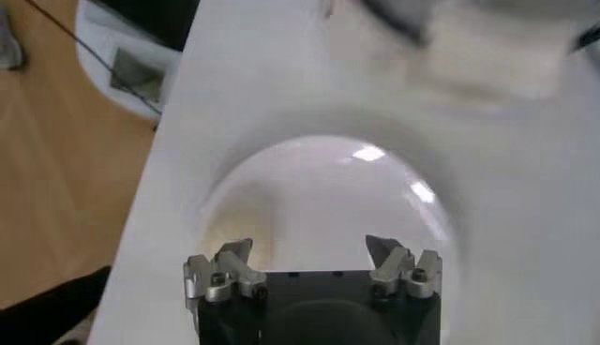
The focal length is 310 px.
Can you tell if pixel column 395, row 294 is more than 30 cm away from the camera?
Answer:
No
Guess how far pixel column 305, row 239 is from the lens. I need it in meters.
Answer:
Approx. 0.382 m
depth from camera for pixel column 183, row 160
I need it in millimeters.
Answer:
Approx. 396 mm
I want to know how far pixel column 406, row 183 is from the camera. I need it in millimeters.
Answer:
Approx. 364 mm
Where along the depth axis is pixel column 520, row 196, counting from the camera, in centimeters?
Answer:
Approx. 37.8 cm
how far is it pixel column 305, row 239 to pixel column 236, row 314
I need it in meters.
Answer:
Approx. 0.245 m
